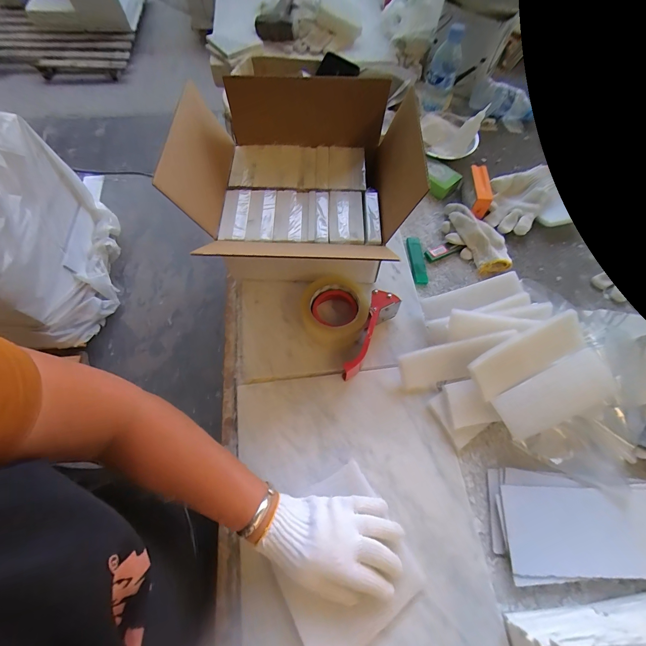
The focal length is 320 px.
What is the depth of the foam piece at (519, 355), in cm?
44.5
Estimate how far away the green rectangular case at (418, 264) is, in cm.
58.7
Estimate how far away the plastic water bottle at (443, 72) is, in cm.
72.4
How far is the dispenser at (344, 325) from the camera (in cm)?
50.3
